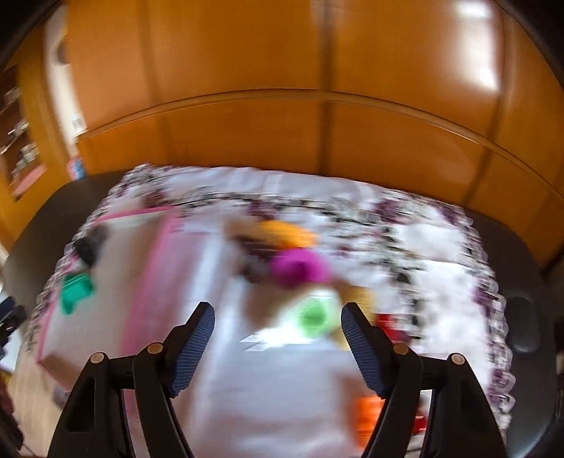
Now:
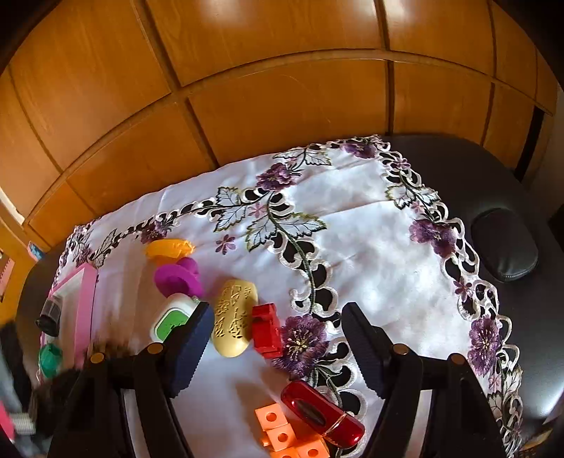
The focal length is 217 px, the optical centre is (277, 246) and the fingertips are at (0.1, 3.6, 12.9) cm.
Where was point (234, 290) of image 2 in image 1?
[360, 295]
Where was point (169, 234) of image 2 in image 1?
[280, 218]
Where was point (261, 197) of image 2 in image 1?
[376, 224]
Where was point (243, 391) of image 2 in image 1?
[343, 383]
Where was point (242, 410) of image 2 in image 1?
[339, 399]
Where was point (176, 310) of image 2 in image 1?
[316, 299]
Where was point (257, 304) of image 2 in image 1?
[374, 312]
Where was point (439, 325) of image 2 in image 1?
[475, 363]
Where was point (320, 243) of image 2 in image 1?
[417, 280]
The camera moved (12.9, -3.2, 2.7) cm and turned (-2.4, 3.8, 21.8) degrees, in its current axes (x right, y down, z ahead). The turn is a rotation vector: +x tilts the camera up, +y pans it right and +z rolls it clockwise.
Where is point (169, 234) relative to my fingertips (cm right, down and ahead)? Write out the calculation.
In image 1: (280, 218)
Lens distortion: too large to triangulate
Depth: about 29.9 cm
Right of the camera: about -16.3 cm
Down from the camera: about -1.8 cm
From the fingertips = (right, down, depth) - fingertips = (-16.3, -1.8, 29.9) - (0.1, 3.6, 12.9) = (-16.4, -5.4, 17.0) cm
If I closed now, would that point be between the fingertips? no
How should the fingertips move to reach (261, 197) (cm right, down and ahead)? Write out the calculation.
In image 1: (376, 224)
Lens distortion: too large to triangulate
Depth: about 29.3 cm
Right of the camera = (x - centre x) * depth / focal length = (261 - 277) * 29.3 / 217 = -2.2 cm
Down from the camera = (y - centre y) * depth / focal length = (197 - 246) * 29.3 / 217 = -6.6 cm
From the fingertips = (right, down, depth) - fingertips = (-2.2, -6.6, 29.3) - (0.1, 3.6, 12.9) = (-2.3, -10.2, 16.4) cm
If I closed now, would that point be between the fingertips? no
